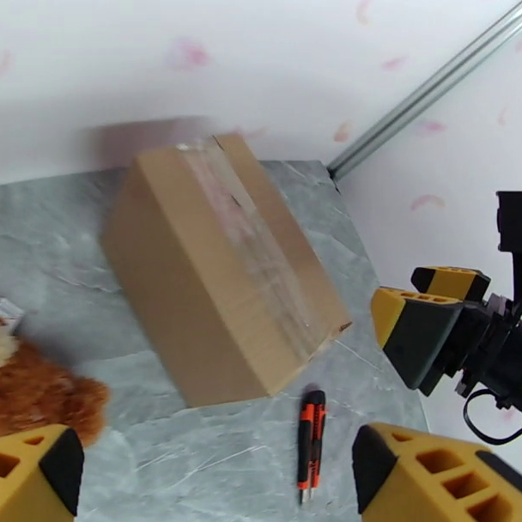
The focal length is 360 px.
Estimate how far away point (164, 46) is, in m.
0.305
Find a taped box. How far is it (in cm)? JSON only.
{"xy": [221, 276], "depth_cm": 28.8}
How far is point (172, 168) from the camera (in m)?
0.306
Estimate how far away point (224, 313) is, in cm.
27.7
